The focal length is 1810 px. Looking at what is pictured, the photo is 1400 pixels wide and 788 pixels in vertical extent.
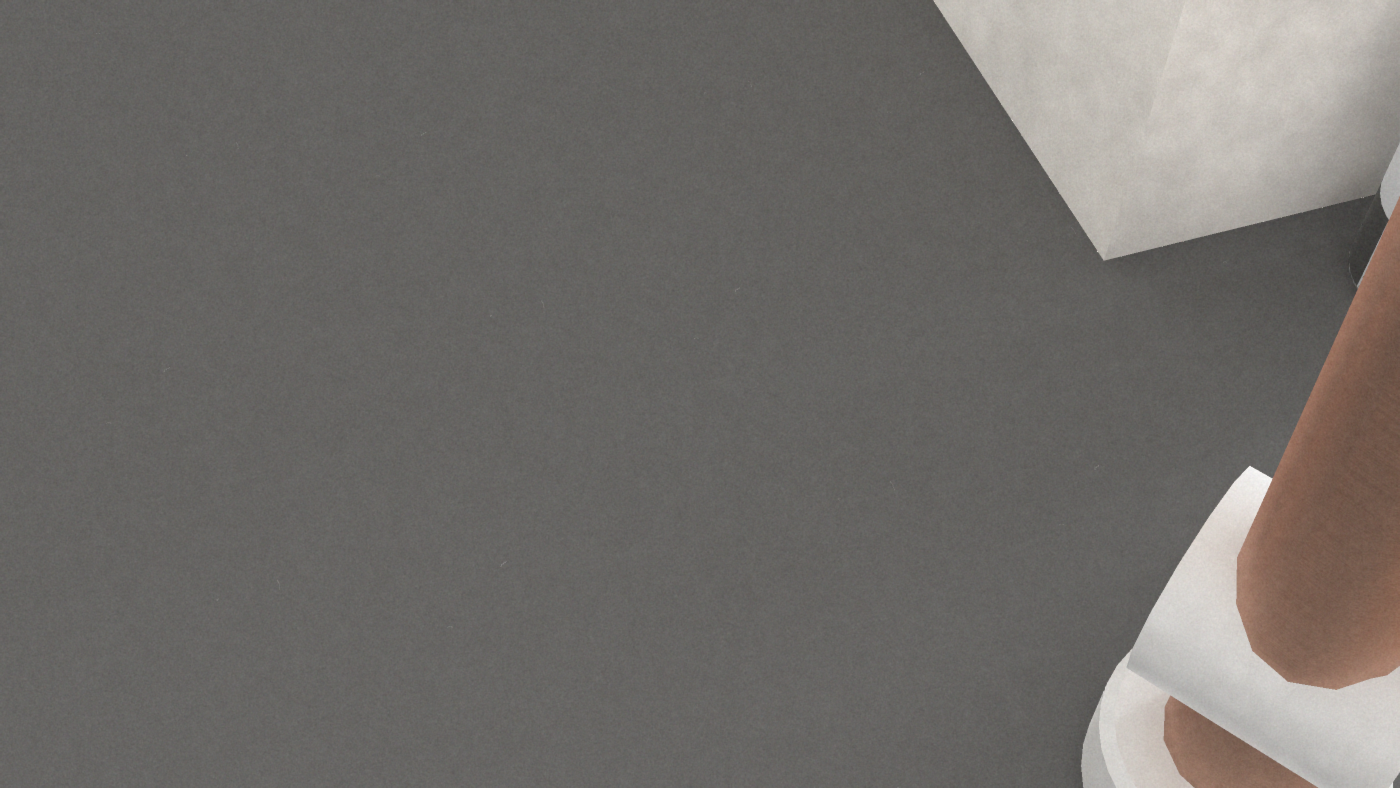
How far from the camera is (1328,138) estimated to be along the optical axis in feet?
2.368

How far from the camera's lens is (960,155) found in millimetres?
769

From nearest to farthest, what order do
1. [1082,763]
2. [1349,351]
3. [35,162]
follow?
1. [1349,351]
2. [1082,763]
3. [35,162]

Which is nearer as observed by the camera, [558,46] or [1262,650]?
[1262,650]

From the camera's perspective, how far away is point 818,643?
61.7 cm

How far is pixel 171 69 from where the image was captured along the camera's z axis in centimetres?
78.3

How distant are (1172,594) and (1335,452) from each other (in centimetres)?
9.8

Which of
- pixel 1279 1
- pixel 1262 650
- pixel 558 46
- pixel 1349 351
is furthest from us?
pixel 558 46

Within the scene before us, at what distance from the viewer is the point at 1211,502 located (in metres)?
0.660

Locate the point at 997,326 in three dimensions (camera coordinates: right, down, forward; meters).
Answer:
(0.116, -0.026, 0.710)

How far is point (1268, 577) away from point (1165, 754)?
113 millimetres

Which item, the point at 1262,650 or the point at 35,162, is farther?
the point at 35,162

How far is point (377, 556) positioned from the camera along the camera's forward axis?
0.631 m

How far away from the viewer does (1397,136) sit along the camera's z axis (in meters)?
0.737

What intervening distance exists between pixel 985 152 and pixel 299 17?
309 mm

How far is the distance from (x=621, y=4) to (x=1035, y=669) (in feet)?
1.221

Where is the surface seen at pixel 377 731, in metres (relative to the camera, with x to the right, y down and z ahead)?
(-0.105, 0.110, 0.589)

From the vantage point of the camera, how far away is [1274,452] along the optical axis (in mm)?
676

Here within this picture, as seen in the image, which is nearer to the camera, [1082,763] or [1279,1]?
[1082,763]

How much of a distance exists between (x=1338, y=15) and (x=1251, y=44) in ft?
0.116

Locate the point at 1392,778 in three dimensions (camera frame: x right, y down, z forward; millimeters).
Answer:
(182, 101, 477)

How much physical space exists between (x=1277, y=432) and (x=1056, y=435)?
84 mm

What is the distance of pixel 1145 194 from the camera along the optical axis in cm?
70.9
